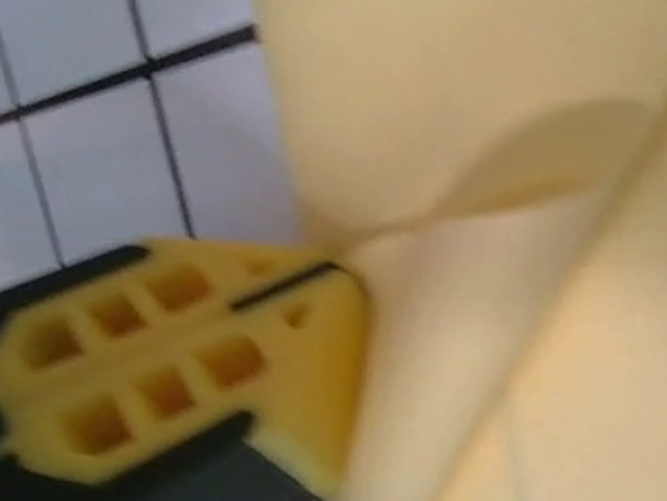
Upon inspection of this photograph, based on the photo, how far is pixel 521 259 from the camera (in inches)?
5.22

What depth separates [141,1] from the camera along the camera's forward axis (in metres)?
0.21

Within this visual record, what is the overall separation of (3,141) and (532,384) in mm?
238

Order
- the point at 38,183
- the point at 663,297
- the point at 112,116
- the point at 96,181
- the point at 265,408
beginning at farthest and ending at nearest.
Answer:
the point at 38,183, the point at 96,181, the point at 112,116, the point at 265,408, the point at 663,297

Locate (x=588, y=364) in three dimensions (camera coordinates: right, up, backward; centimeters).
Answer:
(3.9, -1.7, -13.0)

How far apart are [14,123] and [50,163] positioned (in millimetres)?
27

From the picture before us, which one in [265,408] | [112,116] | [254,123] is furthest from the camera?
[112,116]

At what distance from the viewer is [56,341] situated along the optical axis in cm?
16.0

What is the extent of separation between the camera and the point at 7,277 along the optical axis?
364mm

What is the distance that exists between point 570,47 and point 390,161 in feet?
0.15

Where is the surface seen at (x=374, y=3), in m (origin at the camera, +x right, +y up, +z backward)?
(0.007, 0.041, -0.147)

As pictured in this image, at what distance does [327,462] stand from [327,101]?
0.214ft

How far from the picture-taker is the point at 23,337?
154 millimetres

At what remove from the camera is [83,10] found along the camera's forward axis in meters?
0.24

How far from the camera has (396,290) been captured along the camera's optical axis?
0.16 m

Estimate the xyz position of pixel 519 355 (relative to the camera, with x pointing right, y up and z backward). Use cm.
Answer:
(3.0, -1.7, -14.1)

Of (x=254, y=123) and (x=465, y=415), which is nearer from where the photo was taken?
(x=465, y=415)

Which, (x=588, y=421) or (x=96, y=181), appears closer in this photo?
(x=588, y=421)

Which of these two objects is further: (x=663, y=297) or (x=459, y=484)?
(x=459, y=484)

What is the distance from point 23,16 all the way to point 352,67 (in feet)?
0.51

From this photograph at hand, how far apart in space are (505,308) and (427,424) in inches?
1.19

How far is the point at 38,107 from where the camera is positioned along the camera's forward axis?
283 millimetres

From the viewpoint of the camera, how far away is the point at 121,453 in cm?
13.8
